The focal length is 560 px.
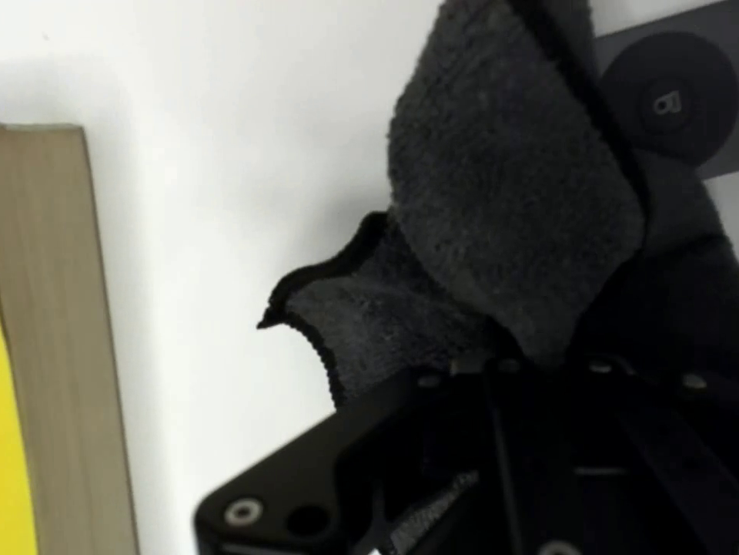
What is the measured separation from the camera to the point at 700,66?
0.475ft

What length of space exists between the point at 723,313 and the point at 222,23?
6.62 inches

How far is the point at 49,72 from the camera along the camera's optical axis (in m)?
0.194

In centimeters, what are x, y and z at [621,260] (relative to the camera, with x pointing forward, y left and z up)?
(13.7, -6.3, 0.4)

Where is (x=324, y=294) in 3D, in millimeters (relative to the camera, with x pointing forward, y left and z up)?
(172, 13, -5)

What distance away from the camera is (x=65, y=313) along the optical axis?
183 mm

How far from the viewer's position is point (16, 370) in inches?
6.52

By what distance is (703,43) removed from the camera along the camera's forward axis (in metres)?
0.144

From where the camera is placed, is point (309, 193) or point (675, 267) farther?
point (309, 193)

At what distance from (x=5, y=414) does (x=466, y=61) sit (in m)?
0.156

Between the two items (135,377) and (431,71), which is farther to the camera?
(135,377)

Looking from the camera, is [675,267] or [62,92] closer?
[675,267]

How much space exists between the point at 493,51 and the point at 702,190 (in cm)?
7.3

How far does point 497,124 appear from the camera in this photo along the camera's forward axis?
131 mm

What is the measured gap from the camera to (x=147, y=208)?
196 millimetres

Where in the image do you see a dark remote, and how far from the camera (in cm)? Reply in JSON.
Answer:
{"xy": [670, 99], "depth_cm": 14.8}

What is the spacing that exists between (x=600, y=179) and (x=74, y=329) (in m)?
0.163

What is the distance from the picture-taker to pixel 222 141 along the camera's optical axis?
186 millimetres
